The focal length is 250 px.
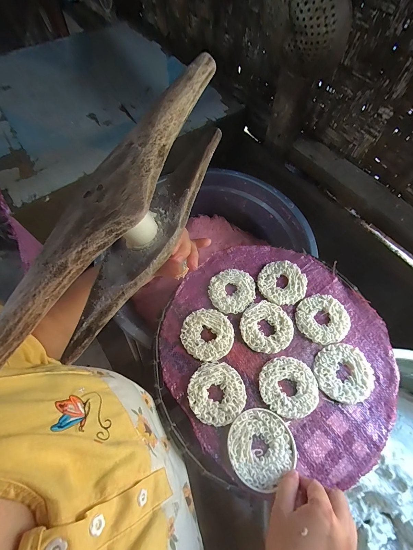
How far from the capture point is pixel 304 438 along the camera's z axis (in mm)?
332

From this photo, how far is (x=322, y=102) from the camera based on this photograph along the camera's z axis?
2.019ft

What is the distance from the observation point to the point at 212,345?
381mm

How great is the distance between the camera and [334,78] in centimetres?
55.9

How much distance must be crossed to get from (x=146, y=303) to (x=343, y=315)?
37.1 cm

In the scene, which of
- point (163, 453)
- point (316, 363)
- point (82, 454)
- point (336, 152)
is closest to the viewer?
point (82, 454)

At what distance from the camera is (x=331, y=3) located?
1.108 ft

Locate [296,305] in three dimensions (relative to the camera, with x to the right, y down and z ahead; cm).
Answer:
(14.9, 5.2, 41.4)

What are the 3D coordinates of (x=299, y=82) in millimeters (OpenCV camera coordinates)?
(177, -365, 473)

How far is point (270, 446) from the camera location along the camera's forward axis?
0.325 metres

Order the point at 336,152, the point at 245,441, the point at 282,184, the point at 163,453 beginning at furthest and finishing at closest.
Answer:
1. the point at 282,184
2. the point at 336,152
3. the point at 245,441
4. the point at 163,453

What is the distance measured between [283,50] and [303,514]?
644 mm

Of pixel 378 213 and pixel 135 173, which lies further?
pixel 378 213

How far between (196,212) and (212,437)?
0.504 m

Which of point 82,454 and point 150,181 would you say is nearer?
point 150,181

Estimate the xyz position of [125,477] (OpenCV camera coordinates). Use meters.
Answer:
(-0.073, 0.184, 0.225)

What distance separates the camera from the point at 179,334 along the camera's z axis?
1.290ft

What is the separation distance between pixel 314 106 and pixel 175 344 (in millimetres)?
674

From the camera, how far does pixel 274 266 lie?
1.451 ft

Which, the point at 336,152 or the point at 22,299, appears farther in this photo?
the point at 336,152

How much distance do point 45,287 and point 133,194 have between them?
0.090 m

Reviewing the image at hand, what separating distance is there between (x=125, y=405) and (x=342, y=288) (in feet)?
1.224

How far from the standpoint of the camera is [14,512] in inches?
6.43
